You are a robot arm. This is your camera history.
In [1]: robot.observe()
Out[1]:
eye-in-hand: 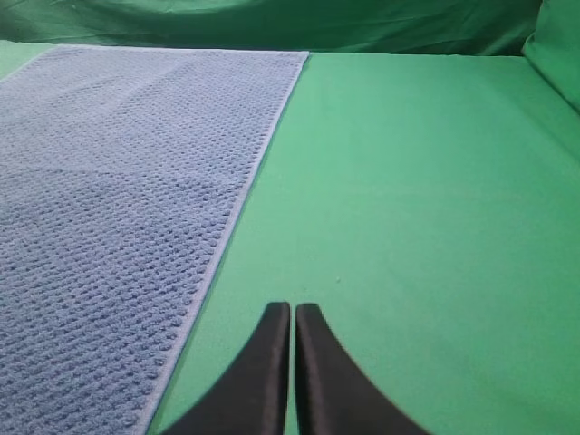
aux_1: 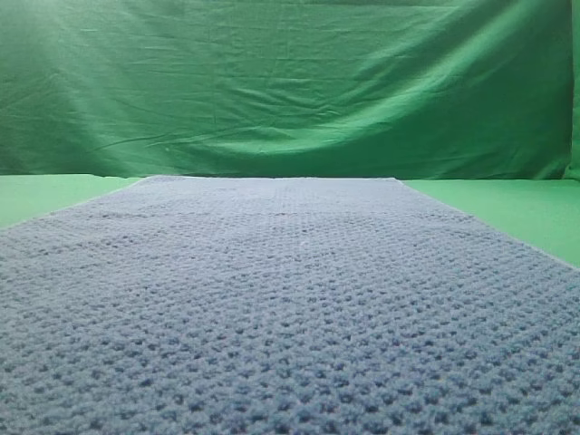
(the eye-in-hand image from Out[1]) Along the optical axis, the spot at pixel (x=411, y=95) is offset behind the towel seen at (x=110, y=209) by 157 millimetres.
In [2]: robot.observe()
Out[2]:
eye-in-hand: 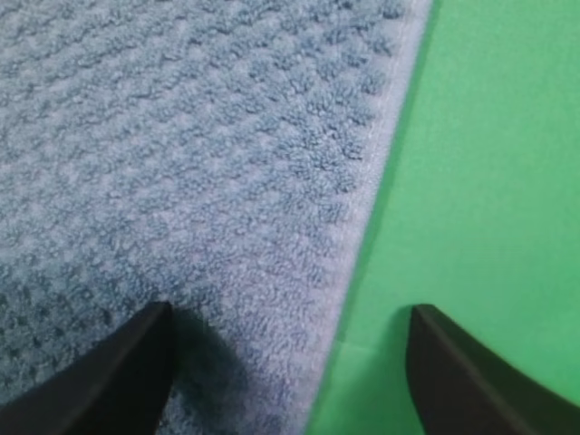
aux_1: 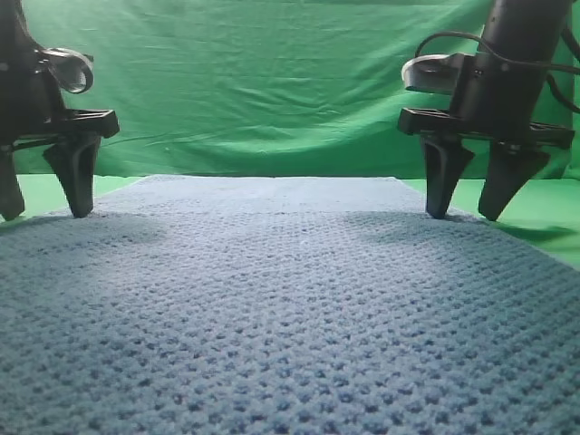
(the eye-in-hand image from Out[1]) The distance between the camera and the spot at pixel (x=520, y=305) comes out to 278 millimetres.
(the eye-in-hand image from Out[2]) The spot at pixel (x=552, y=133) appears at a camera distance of 116 millimetres.
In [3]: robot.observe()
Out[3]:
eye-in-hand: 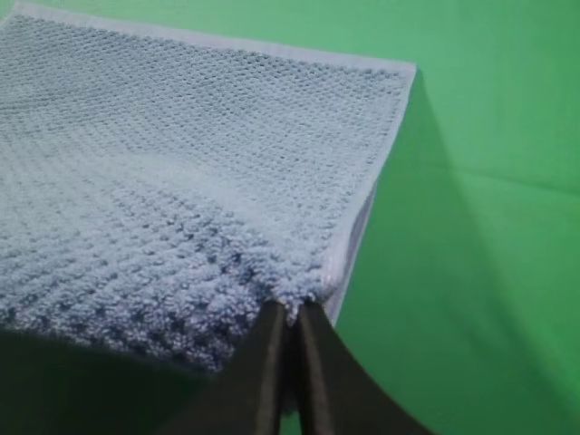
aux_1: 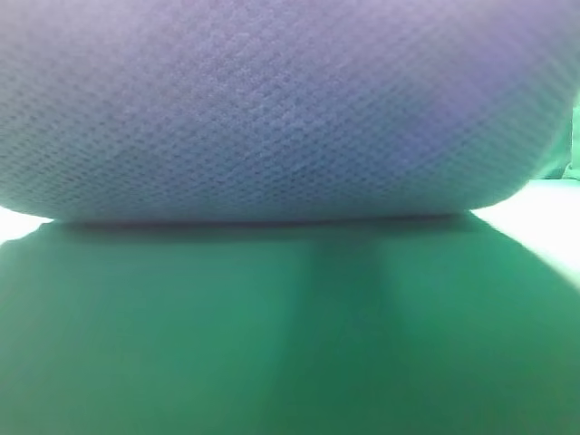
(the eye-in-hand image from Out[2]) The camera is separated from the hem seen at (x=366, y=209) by 120 millimetres.
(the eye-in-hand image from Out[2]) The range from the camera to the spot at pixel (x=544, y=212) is 118 millimetres.
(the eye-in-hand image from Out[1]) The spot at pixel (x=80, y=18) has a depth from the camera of 742 millimetres.
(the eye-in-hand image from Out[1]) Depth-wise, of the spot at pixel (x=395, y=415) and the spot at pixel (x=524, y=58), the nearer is the spot at pixel (x=395, y=415).
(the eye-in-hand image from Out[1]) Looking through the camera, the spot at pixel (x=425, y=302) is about 283 millimetres away.
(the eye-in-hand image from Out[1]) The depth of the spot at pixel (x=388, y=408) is 72 millimetres.
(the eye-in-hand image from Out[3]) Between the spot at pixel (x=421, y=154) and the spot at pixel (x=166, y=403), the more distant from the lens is the spot at pixel (x=421, y=154).
